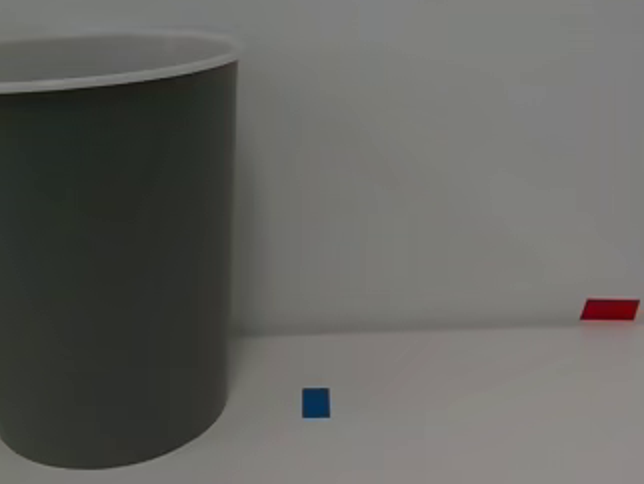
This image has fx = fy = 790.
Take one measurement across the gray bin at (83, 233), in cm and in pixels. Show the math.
Real size ≈ 28.0 cm
Edge pixels: (47, 41), (73, 466)
Size in pixels = √((73 - 47)² + (466 - 41)²) = 426 px
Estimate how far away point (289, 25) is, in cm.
52.3
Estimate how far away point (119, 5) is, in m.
0.517
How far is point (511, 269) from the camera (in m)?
0.609
